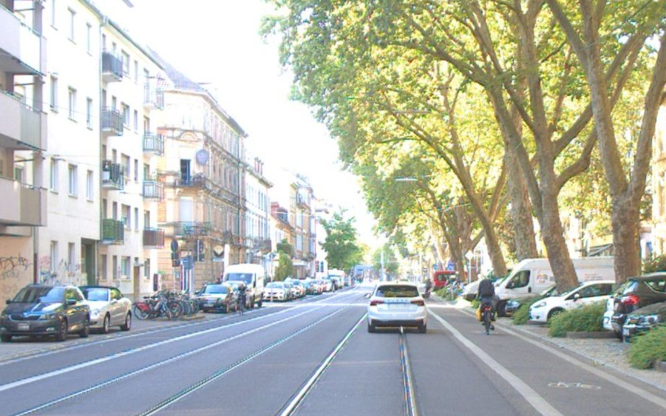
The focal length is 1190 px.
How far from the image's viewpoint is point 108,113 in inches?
2432

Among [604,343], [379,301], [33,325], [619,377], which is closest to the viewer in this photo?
[619,377]

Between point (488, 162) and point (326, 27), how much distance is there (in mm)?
28972

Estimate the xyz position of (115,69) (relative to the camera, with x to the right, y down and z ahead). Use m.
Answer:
(-10.99, -6.65, 62.00)

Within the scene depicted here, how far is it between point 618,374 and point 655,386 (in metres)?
2.05

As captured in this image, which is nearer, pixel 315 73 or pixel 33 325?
pixel 33 325

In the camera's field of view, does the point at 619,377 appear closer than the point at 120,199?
Yes

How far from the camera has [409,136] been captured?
72.5 metres

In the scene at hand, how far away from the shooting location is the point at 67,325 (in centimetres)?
3269

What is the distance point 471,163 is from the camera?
69839mm

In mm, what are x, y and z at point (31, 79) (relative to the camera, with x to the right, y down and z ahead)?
(-12385, -5023, 50630)

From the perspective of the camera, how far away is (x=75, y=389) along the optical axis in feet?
54.7

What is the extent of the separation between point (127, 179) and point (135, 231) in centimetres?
340

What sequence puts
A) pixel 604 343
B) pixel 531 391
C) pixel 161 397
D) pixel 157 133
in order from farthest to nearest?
pixel 157 133 → pixel 604 343 → pixel 531 391 → pixel 161 397

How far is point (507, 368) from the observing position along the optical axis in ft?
65.9

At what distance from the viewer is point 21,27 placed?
145ft

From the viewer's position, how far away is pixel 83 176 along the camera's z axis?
57719 mm

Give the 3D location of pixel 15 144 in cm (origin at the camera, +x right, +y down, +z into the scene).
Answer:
(-1200, -226, 4642)

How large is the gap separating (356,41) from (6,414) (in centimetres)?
3146

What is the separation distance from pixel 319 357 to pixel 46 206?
27.4 m

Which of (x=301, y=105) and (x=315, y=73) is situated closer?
(x=315, y=73)

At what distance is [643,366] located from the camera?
20.9 metres

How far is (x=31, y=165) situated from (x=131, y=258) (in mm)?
18971
